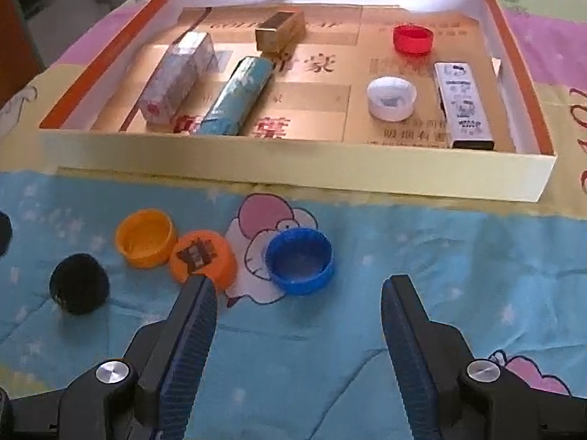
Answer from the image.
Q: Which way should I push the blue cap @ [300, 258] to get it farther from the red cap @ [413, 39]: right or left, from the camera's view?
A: left
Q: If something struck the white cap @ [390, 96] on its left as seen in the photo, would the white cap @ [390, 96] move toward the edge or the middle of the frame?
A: the edge
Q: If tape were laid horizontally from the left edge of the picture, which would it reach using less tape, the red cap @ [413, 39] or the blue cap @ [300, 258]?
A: the blue cap
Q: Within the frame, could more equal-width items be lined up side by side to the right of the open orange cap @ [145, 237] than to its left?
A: yes
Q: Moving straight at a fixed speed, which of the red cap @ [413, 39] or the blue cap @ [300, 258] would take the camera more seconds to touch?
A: the red cap
